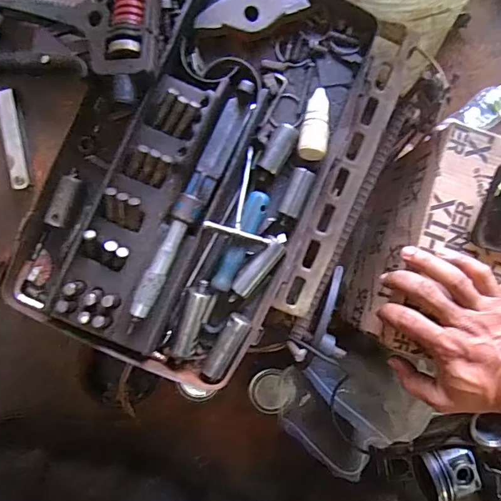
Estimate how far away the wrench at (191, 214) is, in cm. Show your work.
Edge pixels: (251, 82), (132, 321)
True size across the view ≈ 22.1 cm
Size in pixels = √((251 - 132)² + (321 - 82)²) = 267 px
Focal length ≈ 440 px
Depth = focal length × true size / size in pixels = 440 × 22.1 / 267 = 36.4 cm
